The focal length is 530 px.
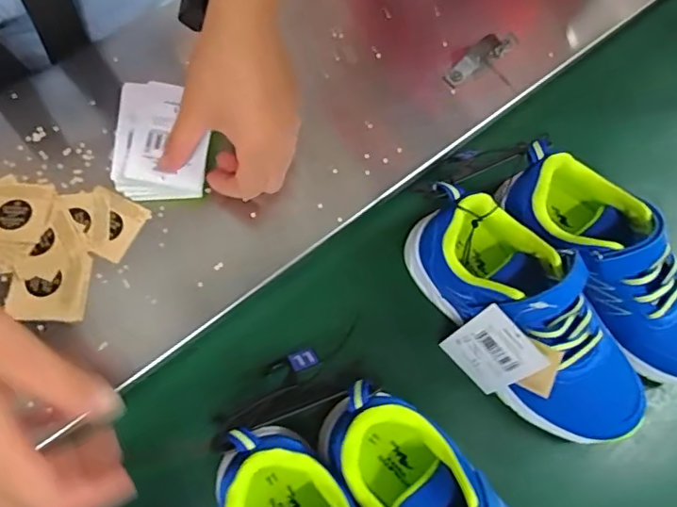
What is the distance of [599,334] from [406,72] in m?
0.52

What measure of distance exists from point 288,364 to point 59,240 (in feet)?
0.58

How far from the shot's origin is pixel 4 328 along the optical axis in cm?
22.6

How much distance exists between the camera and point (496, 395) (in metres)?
0.38

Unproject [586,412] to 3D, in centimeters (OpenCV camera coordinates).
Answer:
(16.3, 10.5, 34.8)

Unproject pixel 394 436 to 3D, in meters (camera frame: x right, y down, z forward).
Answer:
(0.037, 0.121, 0.347)

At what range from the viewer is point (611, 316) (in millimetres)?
366

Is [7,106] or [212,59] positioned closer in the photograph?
[212,59]

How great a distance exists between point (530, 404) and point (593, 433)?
42 millimetres

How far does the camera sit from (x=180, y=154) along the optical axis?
34.0 cm

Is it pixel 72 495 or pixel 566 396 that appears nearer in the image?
pixel 72 495

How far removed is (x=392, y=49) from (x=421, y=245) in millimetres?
460

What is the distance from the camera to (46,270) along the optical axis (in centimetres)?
35.3

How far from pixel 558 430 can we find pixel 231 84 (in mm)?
308

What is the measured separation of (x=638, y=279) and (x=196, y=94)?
30.5 centimetres

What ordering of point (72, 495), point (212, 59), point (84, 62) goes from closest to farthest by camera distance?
point (72, 495), point (212, 59), point (84, 62)

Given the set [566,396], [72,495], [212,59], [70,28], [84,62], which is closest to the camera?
[72,495]

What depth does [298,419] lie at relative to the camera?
1.192ft

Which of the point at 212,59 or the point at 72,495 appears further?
the point at 212,59

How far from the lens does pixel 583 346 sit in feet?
1.14

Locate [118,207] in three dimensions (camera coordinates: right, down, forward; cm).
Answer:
(-15.6, -3.2, 37.4)

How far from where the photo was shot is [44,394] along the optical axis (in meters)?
0.23

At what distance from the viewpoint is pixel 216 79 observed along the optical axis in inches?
12.49
